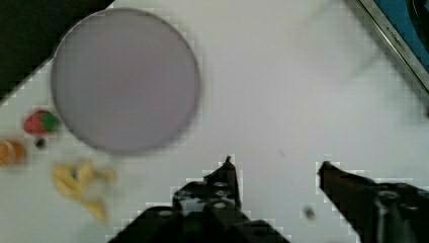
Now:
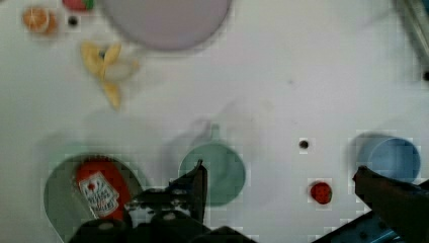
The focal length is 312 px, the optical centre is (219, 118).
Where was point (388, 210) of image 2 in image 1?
on the gripper
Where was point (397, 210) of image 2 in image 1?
on the gripper
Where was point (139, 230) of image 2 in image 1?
on the gripper
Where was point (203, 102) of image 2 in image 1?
out of view
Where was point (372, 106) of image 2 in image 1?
out of view
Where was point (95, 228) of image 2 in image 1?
on the gripper
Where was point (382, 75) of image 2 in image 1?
out of view
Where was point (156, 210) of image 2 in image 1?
on the gripper
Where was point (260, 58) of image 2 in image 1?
out of view
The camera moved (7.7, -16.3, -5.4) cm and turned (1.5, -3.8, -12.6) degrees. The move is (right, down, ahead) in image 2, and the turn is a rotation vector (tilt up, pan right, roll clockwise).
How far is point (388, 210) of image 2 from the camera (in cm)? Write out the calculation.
Same point in image 1: it moves with the camera, so can't triangulate
Depth by eye ≈ 13.9 cm
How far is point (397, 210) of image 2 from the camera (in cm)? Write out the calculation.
Same point in image 1: it moves with the camera, so can't triangulate
Depth by eye ≈ 13.3 cm
